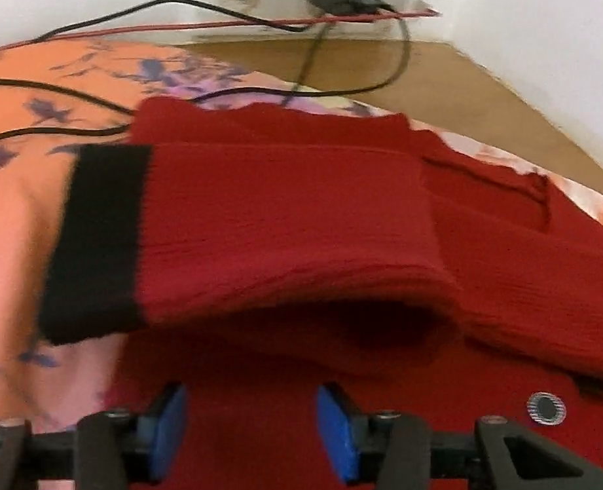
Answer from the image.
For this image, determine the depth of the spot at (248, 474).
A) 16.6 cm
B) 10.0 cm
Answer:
A)
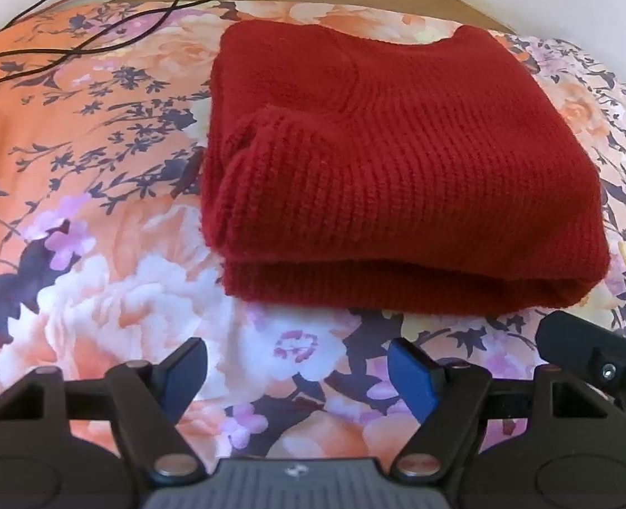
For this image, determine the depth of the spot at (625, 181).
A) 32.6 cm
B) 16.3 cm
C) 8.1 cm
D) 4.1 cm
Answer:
A)
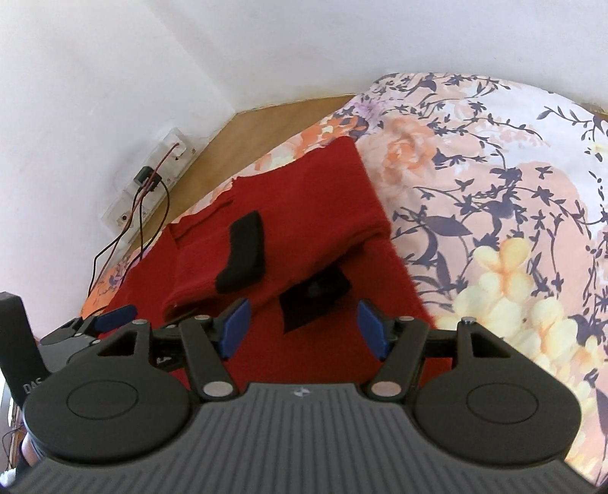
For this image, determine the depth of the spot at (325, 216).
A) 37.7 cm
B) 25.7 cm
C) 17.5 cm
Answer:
B)
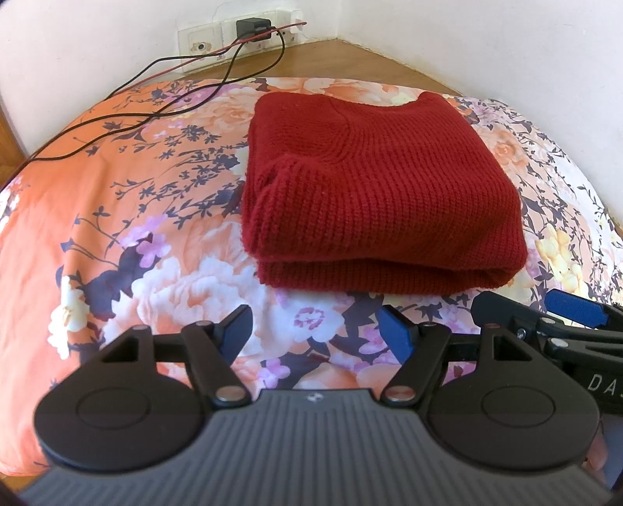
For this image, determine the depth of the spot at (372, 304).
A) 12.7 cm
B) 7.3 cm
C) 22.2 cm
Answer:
C)
